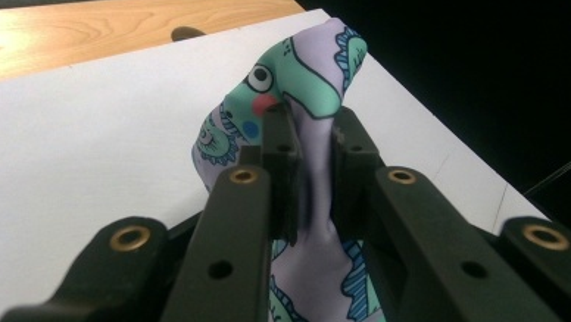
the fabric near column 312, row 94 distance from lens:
9.9 cm
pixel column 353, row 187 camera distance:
8.8 cm
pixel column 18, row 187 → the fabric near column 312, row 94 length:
20.4 cm
